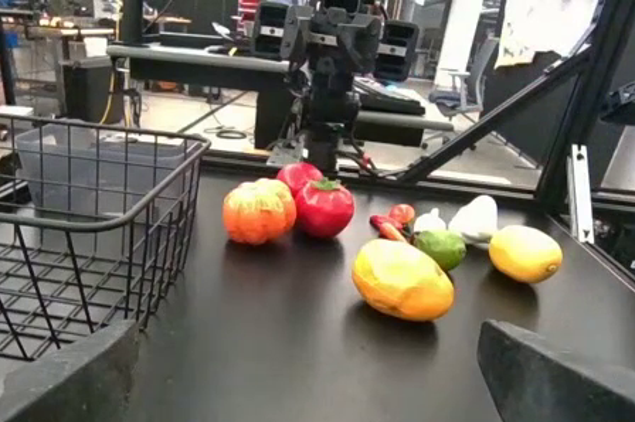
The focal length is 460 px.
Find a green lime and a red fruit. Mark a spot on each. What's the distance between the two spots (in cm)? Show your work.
Green lime: at (441, 242), depth: about 47.9 cm
Red fruit: at (325, 203), depth: about 52.0 cm
Offset across the image: about 12.6 cm
Depth offset = 52.0 - 47.9 = 4.1 cm
Distance = sqrt(offset across the image^2 + depth offset^2) = sqrt(12.6^2 + 4.1^2) = 13.3 cm
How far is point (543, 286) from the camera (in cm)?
47.0
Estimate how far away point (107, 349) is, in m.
0.088
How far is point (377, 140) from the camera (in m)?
1.034
